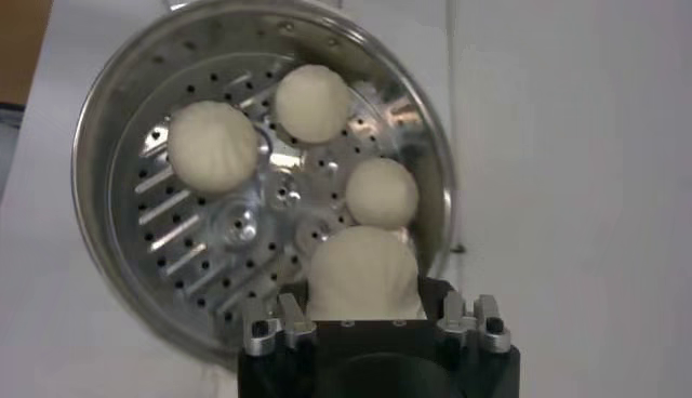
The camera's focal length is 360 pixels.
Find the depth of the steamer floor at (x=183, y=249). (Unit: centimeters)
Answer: roughly 29.7 cm
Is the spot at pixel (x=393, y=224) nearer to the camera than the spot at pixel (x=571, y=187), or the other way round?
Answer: the spot at pixel (x=393, y=224)
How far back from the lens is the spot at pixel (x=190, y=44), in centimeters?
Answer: roughly 29.7 cm
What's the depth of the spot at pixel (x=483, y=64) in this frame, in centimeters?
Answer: roughly 59.9 cm
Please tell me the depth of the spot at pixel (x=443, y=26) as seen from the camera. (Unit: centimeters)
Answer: roughly 68.1 cm
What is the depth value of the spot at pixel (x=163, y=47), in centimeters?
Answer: roughly 27.2 cm
